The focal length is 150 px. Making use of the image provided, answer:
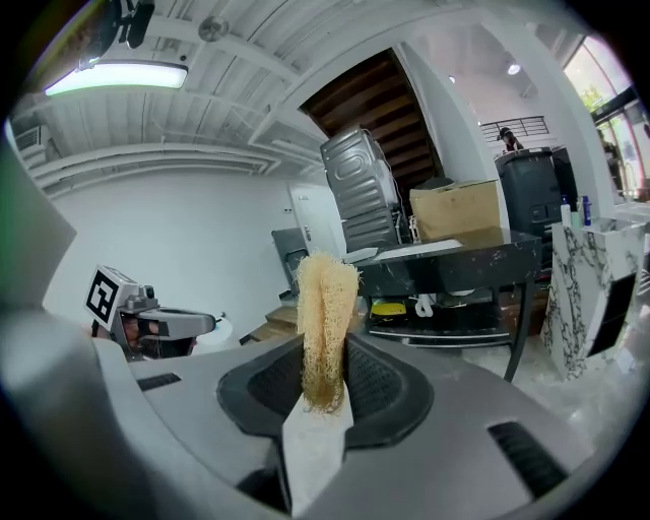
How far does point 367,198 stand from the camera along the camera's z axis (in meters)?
1.314

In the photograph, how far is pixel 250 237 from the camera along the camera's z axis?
87.79 inches

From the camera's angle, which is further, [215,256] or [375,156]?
[215,256]

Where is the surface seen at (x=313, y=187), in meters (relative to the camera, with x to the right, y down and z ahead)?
(-0.338, -1.758, 3.580)

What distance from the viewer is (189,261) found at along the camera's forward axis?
152.4 cm

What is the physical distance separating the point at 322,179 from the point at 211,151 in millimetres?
2769

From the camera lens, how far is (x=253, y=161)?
210.4cm

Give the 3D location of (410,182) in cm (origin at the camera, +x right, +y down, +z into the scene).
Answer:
(156.4, -142.4, 248.6)

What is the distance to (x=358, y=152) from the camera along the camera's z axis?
123.5 cm

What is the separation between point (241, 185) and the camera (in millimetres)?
2191

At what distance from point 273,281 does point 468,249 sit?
8.066 ft

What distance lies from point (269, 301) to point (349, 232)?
1679mm

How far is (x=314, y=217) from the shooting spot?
346.0 cm

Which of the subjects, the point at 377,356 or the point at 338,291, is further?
the point at 338,291

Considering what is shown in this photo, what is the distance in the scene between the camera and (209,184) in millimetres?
1795

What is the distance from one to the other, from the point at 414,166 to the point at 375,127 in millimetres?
978

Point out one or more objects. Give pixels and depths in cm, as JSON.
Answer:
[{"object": "sponge", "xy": [326, 316], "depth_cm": 9.8}]

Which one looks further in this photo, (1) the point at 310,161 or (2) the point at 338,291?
(1) the point at 310,161
